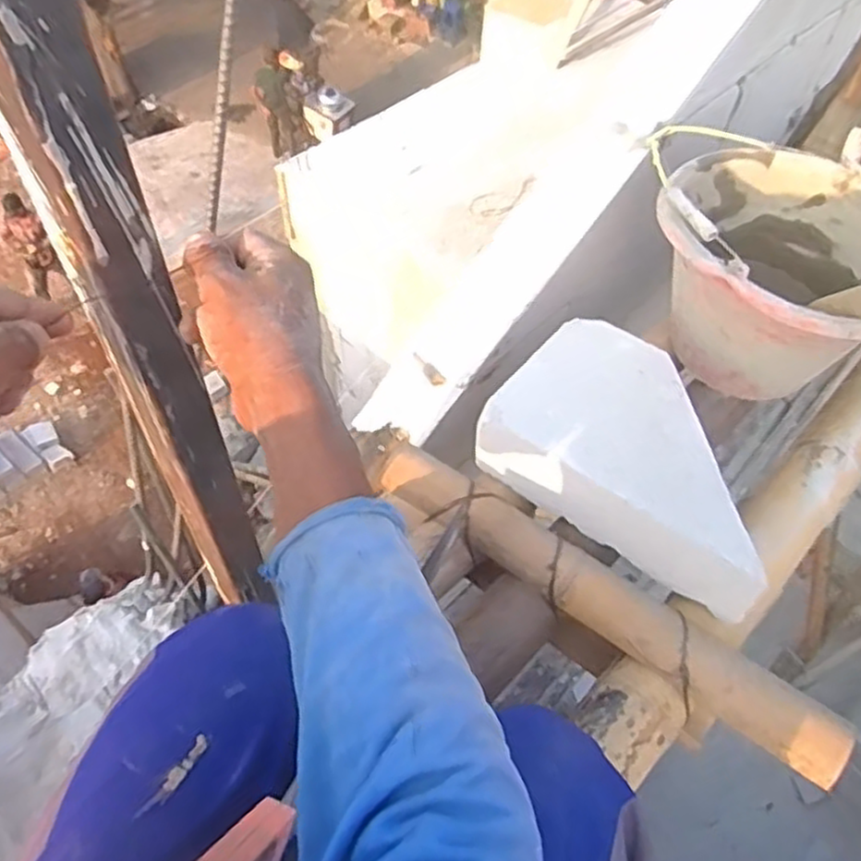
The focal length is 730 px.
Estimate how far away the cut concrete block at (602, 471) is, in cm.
77.7
